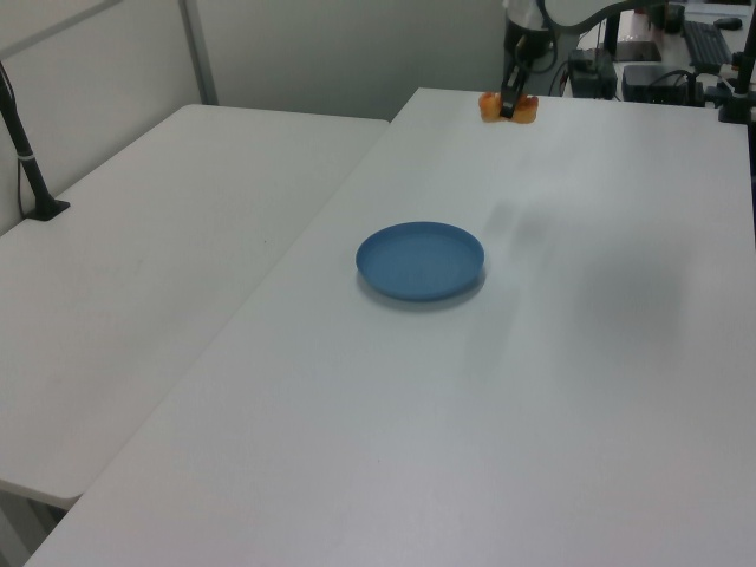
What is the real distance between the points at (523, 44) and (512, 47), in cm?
2.3
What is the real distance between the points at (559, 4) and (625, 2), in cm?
8.6
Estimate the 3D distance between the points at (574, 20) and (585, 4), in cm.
2.7
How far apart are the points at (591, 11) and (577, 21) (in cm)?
2.4
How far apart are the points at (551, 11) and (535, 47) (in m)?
0.163
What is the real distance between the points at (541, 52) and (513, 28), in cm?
6.1
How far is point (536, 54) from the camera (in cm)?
117.0
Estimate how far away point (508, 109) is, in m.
1.267
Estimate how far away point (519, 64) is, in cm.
118.3
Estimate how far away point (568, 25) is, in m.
0.997
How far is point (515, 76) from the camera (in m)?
1.190
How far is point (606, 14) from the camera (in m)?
0.971
